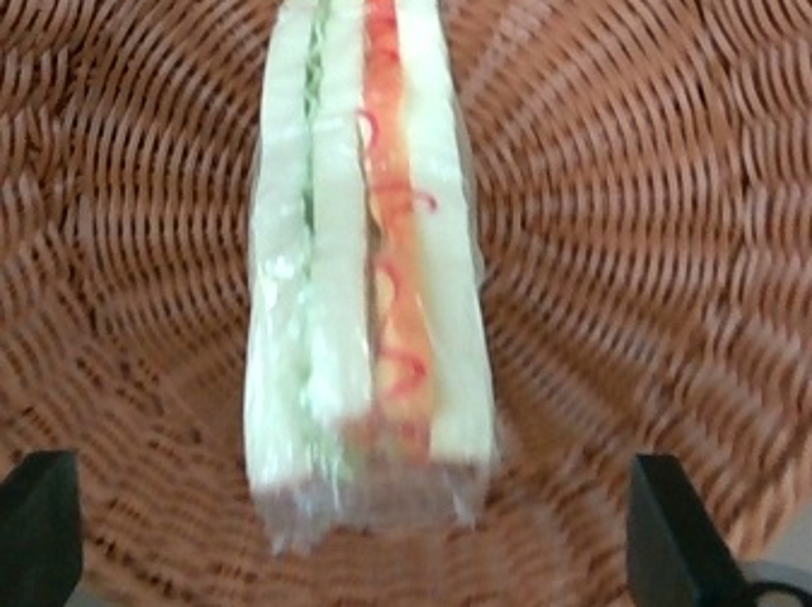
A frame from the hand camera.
On the horizontal axis of the image, the gripper is positioned relative to the round wicker basket @ (666, 61) on the left.
Toward the sandwich, the round wicker basket @ (666, 61) must move in the image in this vertical direction: down.
In the frame, the round wicker basket @ (666, 61) relative to the sandwich is on the right.
